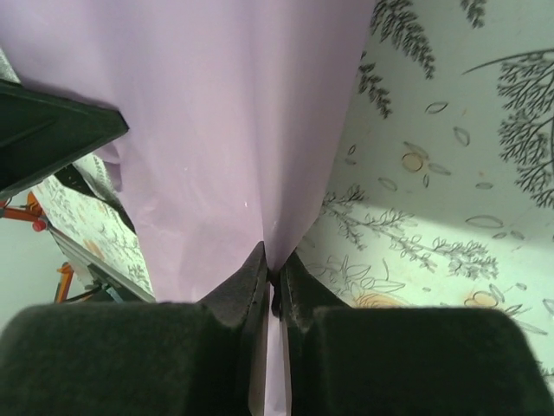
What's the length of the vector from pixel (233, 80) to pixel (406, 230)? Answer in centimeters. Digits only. 9.6
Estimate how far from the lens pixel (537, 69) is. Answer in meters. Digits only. 0.089
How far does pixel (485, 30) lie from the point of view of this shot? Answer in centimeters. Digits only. 9.2
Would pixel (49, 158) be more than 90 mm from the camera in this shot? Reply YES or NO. YES
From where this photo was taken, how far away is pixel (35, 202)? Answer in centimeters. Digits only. 72.1
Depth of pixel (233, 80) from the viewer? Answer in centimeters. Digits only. 14.3
